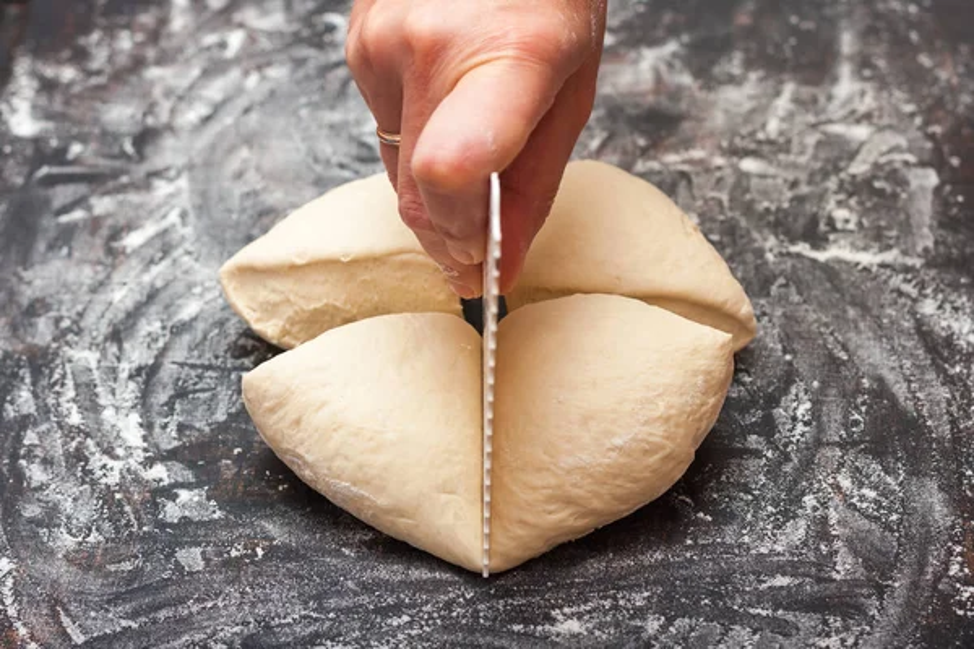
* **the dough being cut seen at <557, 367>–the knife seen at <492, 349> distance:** 5.3 cm.
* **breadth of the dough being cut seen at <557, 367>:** 19.3 cm.
